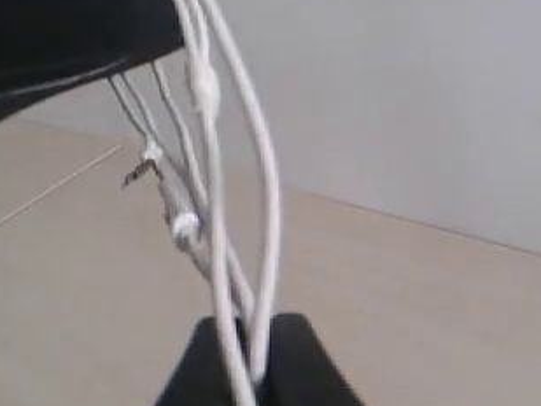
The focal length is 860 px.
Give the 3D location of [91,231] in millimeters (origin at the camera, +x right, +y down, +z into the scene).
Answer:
(-187, 30, 903)

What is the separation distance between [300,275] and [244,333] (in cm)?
66.1

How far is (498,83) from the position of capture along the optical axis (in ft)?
2.167

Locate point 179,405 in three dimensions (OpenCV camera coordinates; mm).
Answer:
(-10, 21, 93)

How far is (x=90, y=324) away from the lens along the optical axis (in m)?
0.765

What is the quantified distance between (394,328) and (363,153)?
181mm

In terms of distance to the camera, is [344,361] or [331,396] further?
[344,361]

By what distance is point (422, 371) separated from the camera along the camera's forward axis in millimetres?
643

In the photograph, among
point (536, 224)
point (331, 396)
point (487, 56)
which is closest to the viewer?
point (331, 396)

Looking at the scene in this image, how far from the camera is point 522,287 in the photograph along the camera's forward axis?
2.306 feet

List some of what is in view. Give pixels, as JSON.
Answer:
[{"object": "cable", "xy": [251, 147]}]

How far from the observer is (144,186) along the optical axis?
3.175 ft

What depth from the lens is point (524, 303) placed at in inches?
27.02

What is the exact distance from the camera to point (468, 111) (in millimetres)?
693

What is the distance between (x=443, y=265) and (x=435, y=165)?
3.35 inches

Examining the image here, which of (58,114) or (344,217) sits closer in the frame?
(344,217)

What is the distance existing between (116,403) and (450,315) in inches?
10.54

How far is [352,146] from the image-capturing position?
0.801 meters
